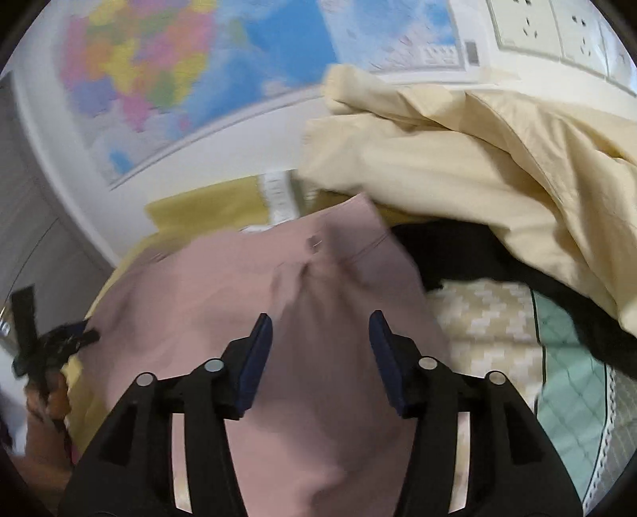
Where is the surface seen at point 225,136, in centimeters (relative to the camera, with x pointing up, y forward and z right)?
(18.9, 32.6, -14.4)

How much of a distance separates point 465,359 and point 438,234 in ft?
0.301

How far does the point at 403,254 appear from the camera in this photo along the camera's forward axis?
0.502ft

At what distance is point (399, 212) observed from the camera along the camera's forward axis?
17.0 cm

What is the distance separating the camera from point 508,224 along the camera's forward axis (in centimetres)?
10.4

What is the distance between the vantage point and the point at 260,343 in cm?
9.3

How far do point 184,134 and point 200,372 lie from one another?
16.51 inches

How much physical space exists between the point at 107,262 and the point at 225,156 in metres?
1.281

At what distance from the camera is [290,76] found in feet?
0.769

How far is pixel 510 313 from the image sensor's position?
146mm

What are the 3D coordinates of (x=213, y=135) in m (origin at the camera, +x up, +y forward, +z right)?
(0.196, 0.331, -0.169)

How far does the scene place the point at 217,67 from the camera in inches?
9.33

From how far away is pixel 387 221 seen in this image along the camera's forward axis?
0.182 metres

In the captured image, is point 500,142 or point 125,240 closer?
point 500,142

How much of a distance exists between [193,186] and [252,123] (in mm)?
212

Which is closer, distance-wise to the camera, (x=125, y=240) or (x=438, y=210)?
(x=438, y=210)

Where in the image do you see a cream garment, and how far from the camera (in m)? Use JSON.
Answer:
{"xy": [457, 158], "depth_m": 0.128}
